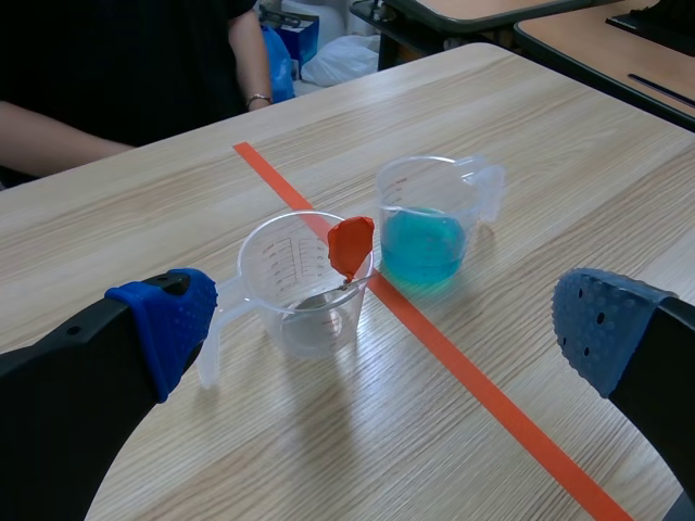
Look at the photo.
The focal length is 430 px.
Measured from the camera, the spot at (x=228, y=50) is 77.7 centimetres away.
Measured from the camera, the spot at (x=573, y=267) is 41.9 centimetres away.
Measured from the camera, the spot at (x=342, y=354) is 34.9 centimetres away.
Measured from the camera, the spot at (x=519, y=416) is 31.8 centimetres away.
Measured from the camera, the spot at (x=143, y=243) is 42.2 centimetres away.
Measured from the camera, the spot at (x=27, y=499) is 6.3 centimetres away.
